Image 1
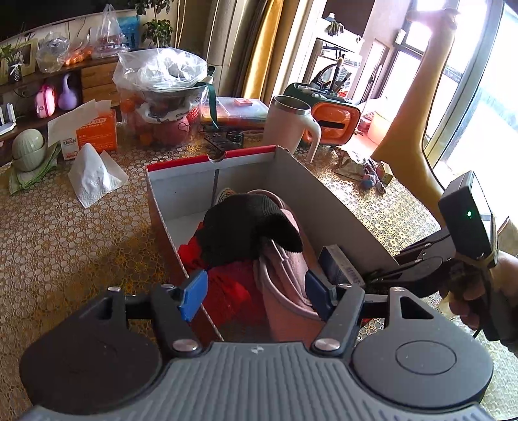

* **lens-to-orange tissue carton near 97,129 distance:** 399 millimeters
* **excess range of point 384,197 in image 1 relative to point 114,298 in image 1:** 435 millimeters
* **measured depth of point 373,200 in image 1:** 497 millimeters
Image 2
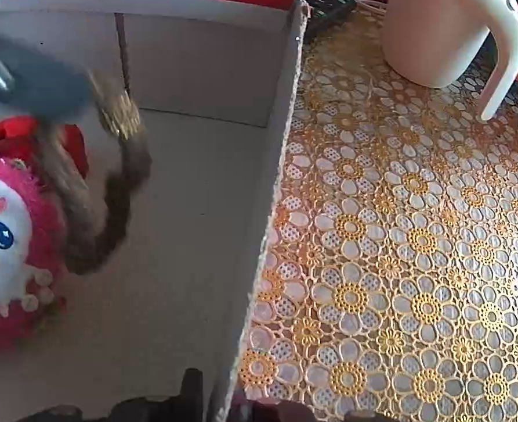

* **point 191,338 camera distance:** 181 millimeters
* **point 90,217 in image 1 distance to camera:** 330 millimeters
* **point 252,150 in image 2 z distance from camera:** 239 millimeters
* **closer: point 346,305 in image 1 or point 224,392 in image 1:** point 224,392 in image 1
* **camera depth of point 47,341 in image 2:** 168 millimeters
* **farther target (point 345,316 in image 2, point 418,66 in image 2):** point 418,66 in image 2
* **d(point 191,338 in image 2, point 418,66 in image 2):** 238 millimeters
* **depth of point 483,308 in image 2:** 202 millimeters
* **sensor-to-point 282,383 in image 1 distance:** 45 millimeters
